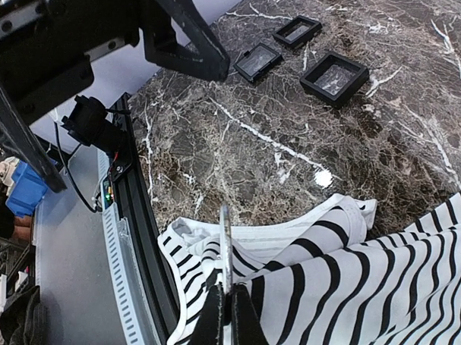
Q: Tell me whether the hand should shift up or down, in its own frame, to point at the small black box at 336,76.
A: up
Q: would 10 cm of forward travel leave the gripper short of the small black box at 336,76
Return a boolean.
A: true
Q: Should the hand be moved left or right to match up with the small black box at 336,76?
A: right
